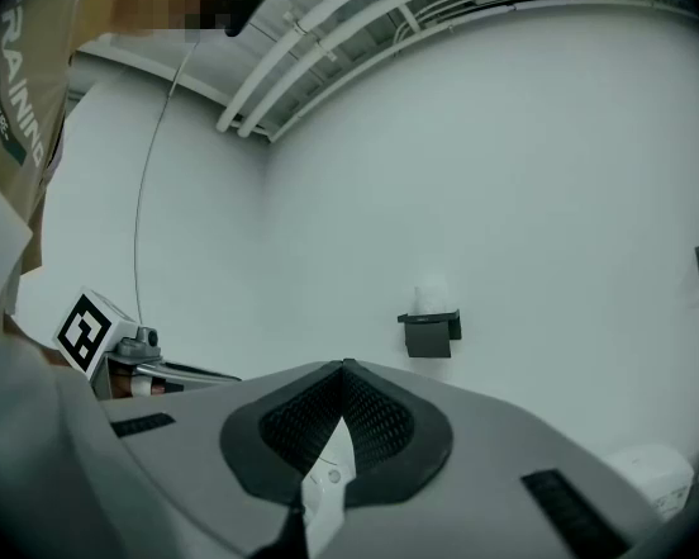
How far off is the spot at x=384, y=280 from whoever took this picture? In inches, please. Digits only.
28.3
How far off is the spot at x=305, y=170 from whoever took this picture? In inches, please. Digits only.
43.0
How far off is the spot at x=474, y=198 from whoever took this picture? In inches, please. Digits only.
21.0
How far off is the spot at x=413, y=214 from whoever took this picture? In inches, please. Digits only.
26.1
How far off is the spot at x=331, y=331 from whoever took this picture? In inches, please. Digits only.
33.9
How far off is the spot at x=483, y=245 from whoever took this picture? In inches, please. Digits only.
20.4
